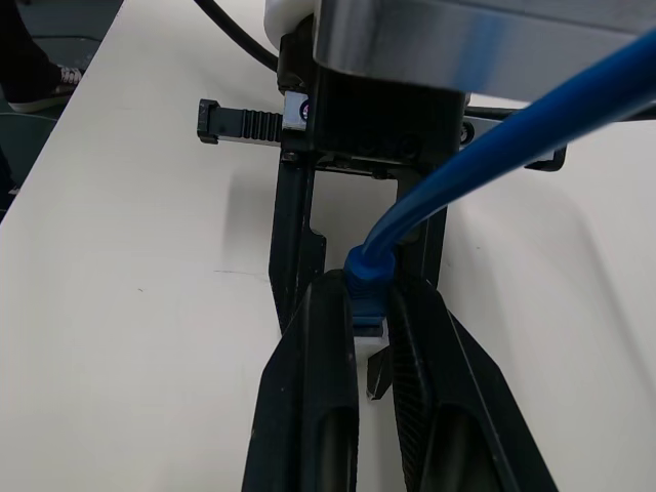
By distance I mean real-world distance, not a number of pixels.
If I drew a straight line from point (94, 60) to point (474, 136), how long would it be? Approx. 0.196 m.
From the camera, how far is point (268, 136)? Approx. 0.125 m.
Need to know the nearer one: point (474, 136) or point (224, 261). Point (474, 136).
